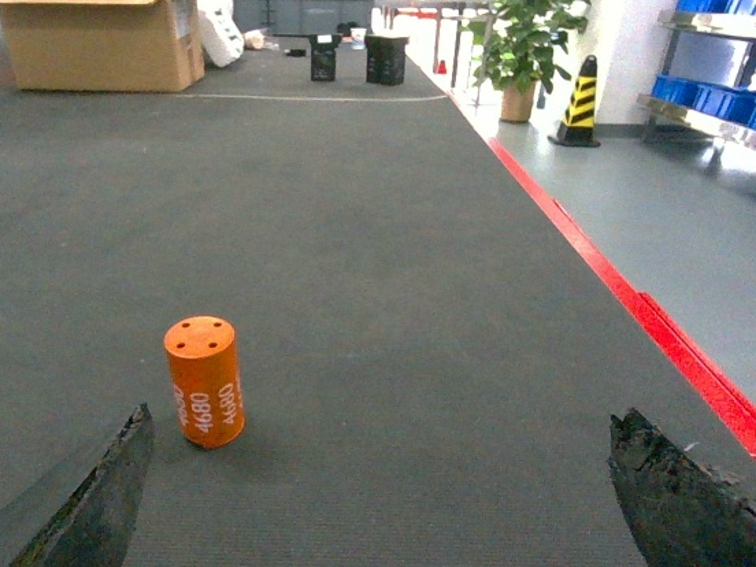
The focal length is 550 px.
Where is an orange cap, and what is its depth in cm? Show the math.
Position in the image: (204, 381)
Endpoints: (195, 317), (220, 446)
Span in pixels = sqrt((220 - 195)^2 + (446 - 317)^2) = 131 px
Real span: about 8.9 cm
Depth = focal length * real span / span in pixels = 550 * 8.9 / 131 = 37.4 cm
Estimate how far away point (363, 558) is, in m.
0.30
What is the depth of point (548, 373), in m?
0.44
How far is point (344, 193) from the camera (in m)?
0.82
